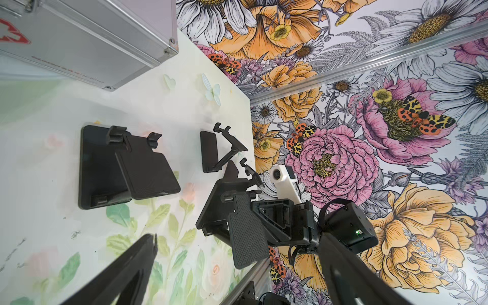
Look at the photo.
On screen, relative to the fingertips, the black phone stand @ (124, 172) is higher.
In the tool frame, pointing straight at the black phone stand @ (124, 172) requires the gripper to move down.
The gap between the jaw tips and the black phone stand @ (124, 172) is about 17 cm.
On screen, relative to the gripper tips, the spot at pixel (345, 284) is lower.
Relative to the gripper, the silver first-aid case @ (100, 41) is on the left.
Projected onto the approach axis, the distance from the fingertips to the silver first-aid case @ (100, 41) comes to 16 cm.
